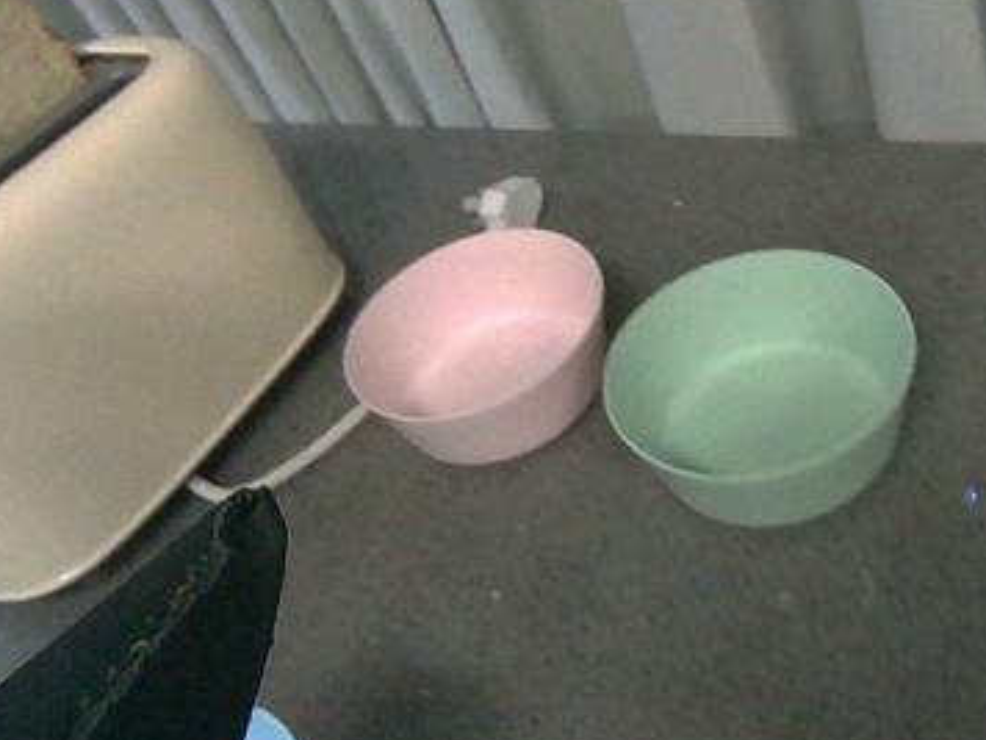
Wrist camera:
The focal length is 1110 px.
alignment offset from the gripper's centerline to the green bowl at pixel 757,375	Right: 2 inches and down: 8 inches.
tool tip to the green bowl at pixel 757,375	15 inches.
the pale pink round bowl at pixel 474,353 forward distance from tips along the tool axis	14 inches.
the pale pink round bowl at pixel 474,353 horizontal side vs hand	Left.
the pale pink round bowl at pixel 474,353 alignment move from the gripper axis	Left: 3 inches and down: 9 inches.
